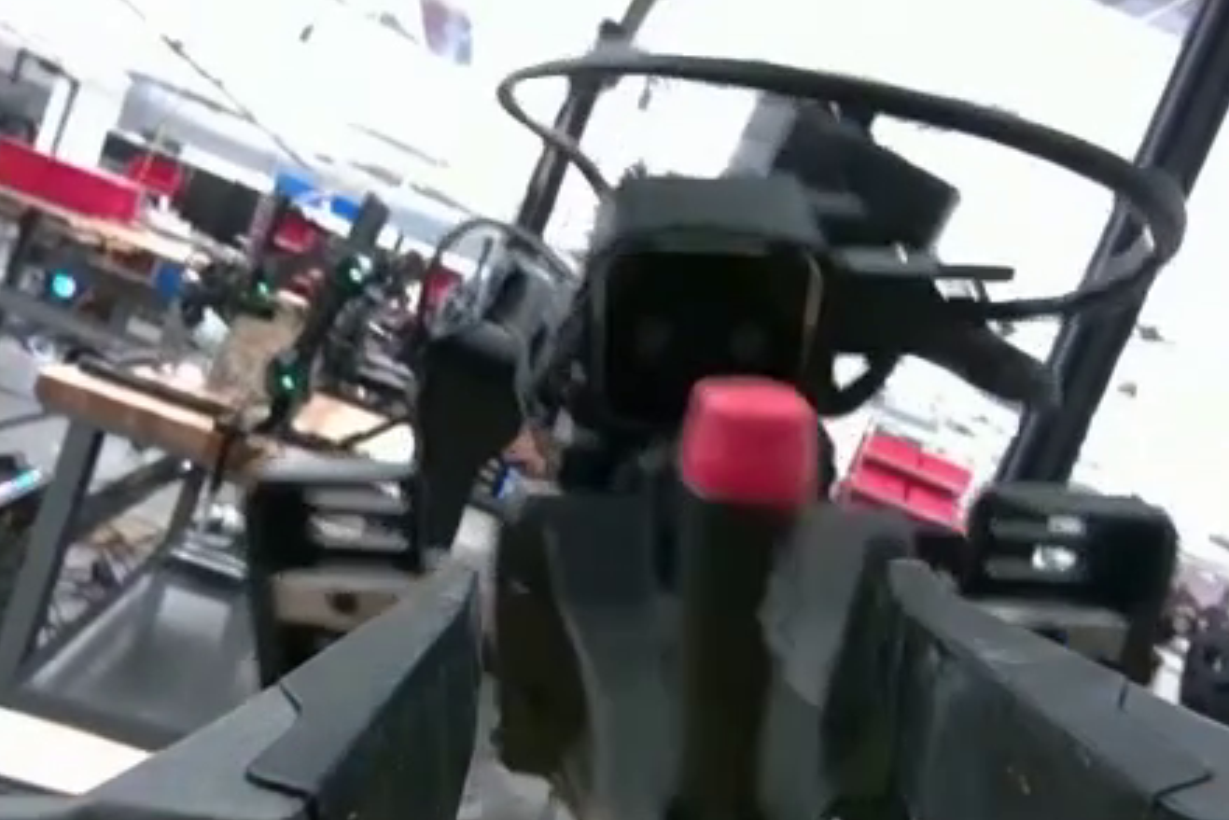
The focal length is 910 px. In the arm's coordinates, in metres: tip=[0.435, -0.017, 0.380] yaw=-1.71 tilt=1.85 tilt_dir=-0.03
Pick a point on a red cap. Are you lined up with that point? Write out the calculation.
Red cap: at (754, 446)
Spot straight below the gripper: (683, 613)
Offset right in the image ≈ -0.002 m
Offset up in the image ≈ -0.009 m (measured in the arm's xy plane; from this camera angle, the point appears above the landing spot)
Image right, in the arm's axes = (cos(yaw), sin(yaw)) = (cos(-1.71), sin(-1.71)) = (-0.139, -0.990)
Image up, in the arm's axes = (-sin(yaw), cos(yaw)) = (0.990, -0.139)
Move = offset right × image right + offset up × image up = -0.002 × (-0.139, -0.990) + (-0.009) × (0.990, -0.139) = (-0.009, 0.003) m
Target = tip + move = (0.435, -0.017) + (-0.009, 0.003) = (0.426, -0.014) m
Length of the move = √((-0.009)² + 0.003²) = 0.009 m
Lined up (within 0.02 m)? 0.009 < 0.02, so yes
